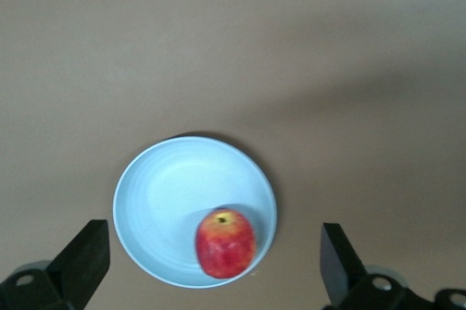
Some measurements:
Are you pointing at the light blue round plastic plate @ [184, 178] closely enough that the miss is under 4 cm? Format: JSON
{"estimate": false}
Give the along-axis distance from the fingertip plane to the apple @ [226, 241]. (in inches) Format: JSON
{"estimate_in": 8.8}
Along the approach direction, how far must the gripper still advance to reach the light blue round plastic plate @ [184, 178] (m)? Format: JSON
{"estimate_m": 0.280}
